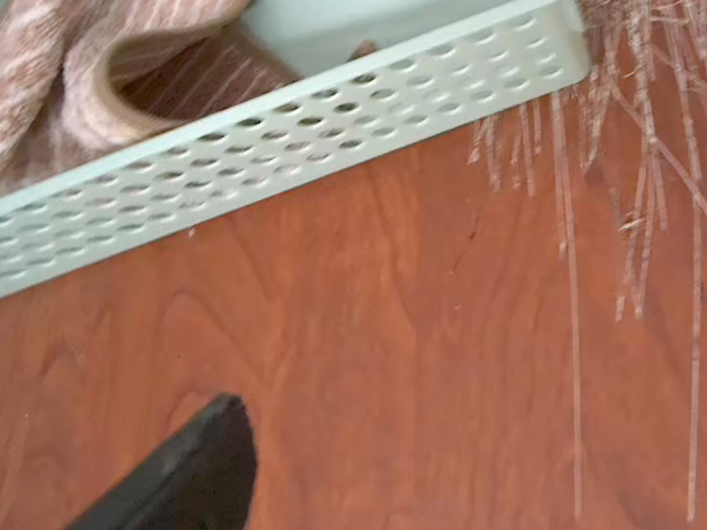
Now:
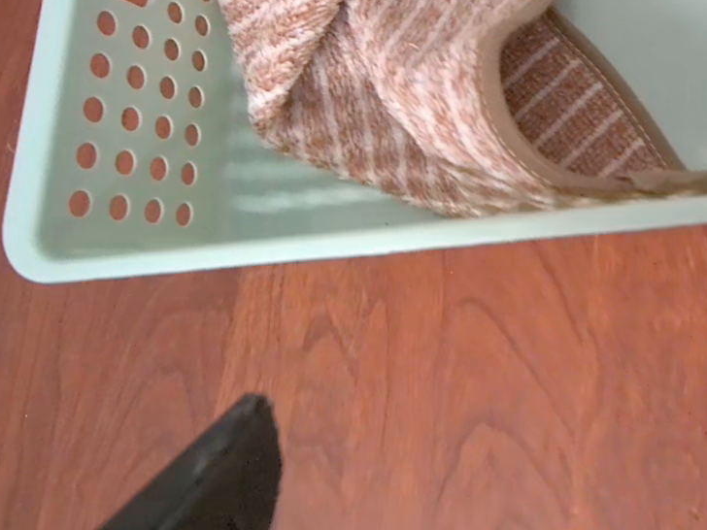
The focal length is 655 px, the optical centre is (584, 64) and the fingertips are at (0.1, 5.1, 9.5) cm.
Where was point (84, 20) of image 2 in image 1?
out of view
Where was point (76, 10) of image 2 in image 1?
out of view
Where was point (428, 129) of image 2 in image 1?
[74, 124]
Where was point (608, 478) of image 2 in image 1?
[291, 409]
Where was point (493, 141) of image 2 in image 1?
[101, 111]
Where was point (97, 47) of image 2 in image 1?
out of view
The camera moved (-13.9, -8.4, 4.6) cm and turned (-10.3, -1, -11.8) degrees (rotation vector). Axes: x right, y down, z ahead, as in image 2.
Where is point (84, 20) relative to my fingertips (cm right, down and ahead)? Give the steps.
Same point in image 1: out of view, so can't triangulate
Depth: about 23.1 cm
Right of the camera: about -17.7 cm
Down from the camera: about -1.4 cm
Offset = (right, down, depth) - fingertips = (-17.7, -1.4, 23.1) - (0.1, 5.1, 9.5) = (-17.8, -6.5, 13.6) cm
Between the fingers? no
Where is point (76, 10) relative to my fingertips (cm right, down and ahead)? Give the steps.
Same point in image 1: out of view, so can't triangulate
Depth: about 22.8 cm
Right of the camera: about -17.7 cm
Down from the camera: about -1.7 cm
Offset = (right, down, depth) - fingertips = (-17.7, -1.7, 22.8) - (0.1, 5.1, 9.5) = (-17.8, -6.8, 13.3) cm
Between the fingers? no
